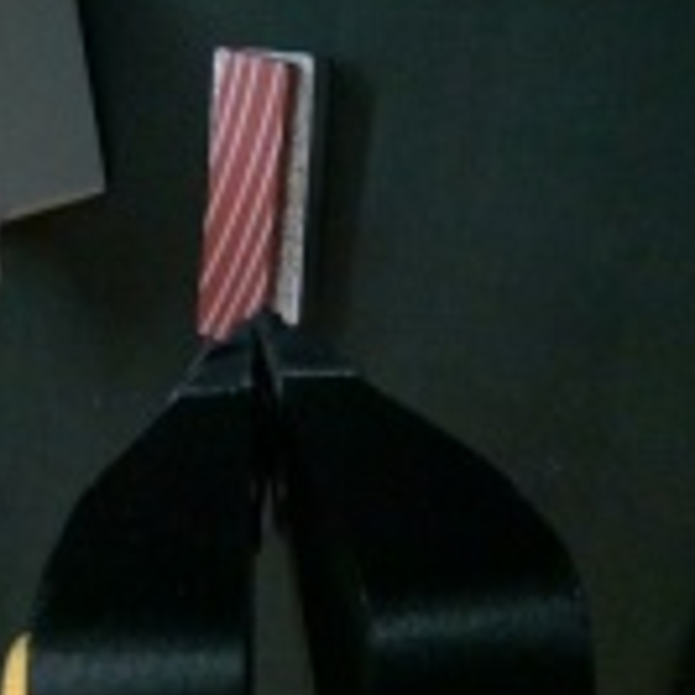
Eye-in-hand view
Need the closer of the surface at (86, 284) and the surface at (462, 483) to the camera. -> The surface at (462, 483) is the nearer one.
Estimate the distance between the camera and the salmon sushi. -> It's about 0.276 metres away.
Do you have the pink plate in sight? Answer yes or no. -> no
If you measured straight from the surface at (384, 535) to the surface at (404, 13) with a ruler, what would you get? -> That's roughly 0.224 metres.
